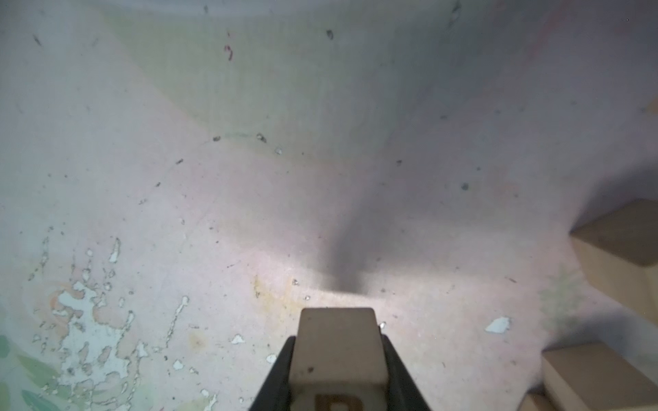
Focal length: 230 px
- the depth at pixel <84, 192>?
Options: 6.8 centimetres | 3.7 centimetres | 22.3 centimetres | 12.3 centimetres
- 12.3 centimetres
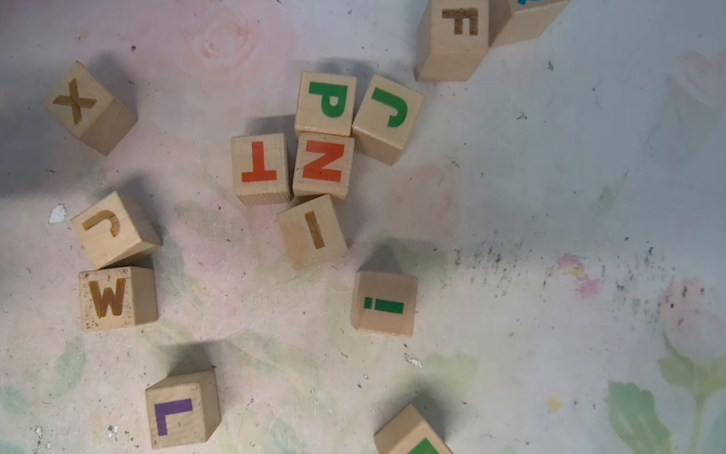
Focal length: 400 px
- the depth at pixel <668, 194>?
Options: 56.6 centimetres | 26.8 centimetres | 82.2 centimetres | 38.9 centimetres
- 26.8 centimetres
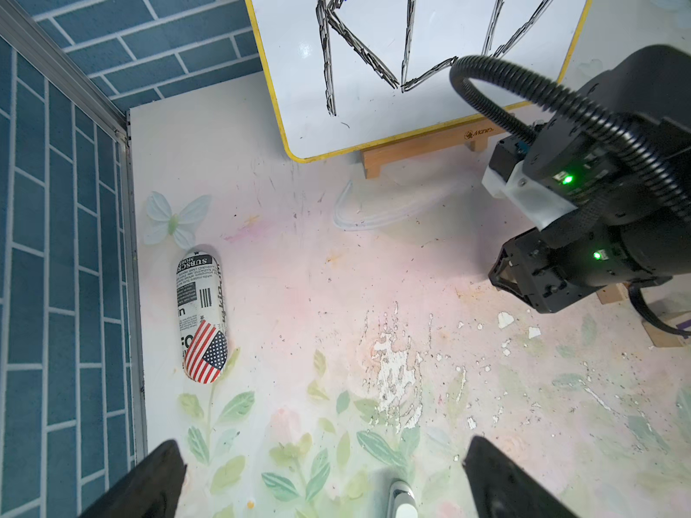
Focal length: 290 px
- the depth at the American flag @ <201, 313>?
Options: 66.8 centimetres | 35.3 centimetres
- 35.3 centimetres
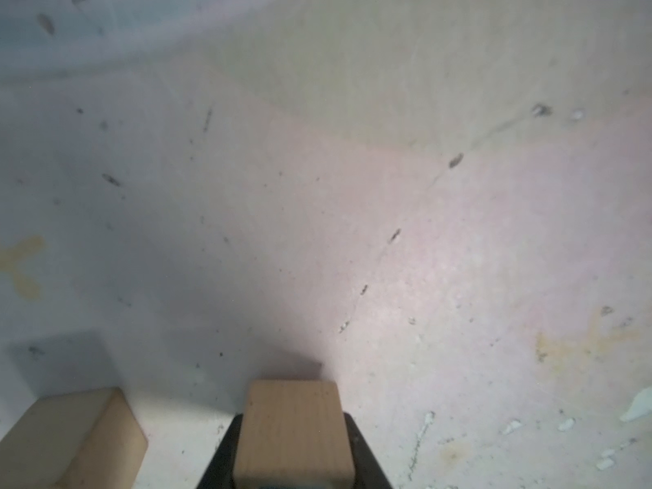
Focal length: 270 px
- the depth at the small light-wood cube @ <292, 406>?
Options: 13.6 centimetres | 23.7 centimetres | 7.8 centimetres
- 7.8 centimetres
